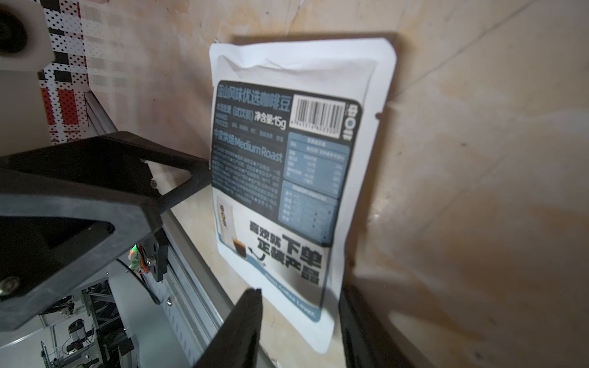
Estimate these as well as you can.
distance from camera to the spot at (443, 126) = 2.6 inches.
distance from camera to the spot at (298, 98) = 3.5 inches.
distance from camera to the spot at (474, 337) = 2.8 inches.
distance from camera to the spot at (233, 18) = 4.7 inches.
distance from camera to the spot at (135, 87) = 9.4 inches.
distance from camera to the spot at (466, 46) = 2.3 inches.
